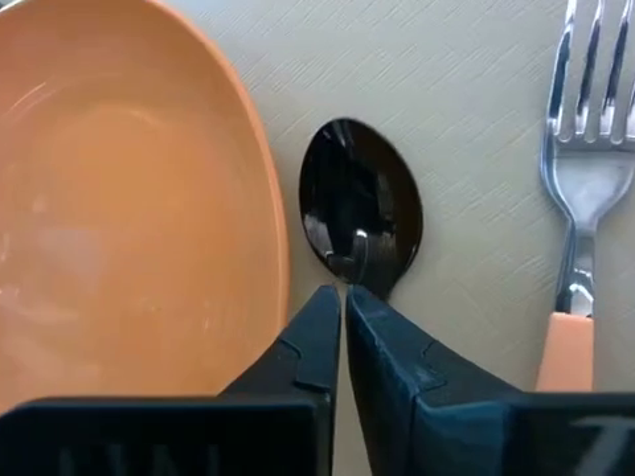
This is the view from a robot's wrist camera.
A gripper closing on the dark spoon near (359, 210) needs an opening of about 4.6 cm.
Of the two, the bowl near (126, 225) and the dark spoon near (359, 210), the farther is the bowl.
The scene depth at the orange-handled fork near (586, 146) is 12.7 cm.
